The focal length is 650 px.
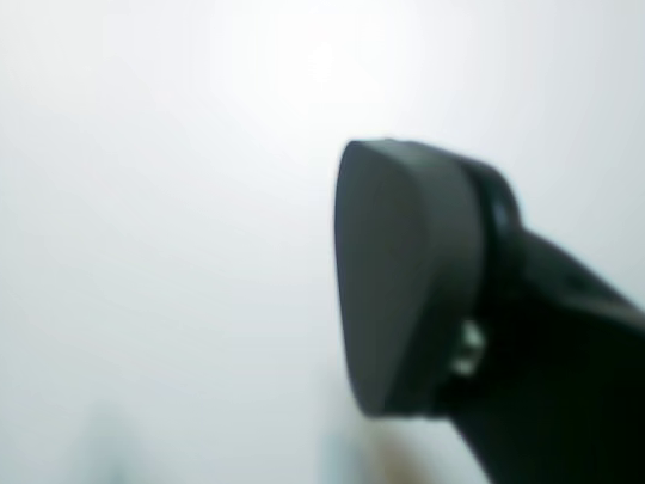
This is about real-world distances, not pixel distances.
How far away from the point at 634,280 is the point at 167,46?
0.174 metres

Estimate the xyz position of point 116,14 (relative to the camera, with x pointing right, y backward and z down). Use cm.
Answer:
(-8.3, -24.9, -9.2)

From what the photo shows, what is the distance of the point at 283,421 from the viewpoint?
0.219 m

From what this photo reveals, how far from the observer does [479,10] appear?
0.760 feet

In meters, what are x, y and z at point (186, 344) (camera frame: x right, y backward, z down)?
(-0.048, -0.226, 0.036)

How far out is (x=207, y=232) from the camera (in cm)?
23.1

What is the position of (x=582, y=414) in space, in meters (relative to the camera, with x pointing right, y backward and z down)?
(0.026, -0.076, 0.018)

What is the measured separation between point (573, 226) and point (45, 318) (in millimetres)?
182

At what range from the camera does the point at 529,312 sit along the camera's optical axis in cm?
8.2

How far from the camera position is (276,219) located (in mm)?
229

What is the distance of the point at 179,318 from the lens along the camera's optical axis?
227 mm

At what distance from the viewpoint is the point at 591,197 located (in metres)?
0.219

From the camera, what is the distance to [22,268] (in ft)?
0.778

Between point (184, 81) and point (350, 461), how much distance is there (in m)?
0.146

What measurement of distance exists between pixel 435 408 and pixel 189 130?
17.3 cm

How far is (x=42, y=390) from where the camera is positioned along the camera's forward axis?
0.229m

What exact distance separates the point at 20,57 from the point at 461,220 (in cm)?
23.6

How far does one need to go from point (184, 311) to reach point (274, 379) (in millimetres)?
39
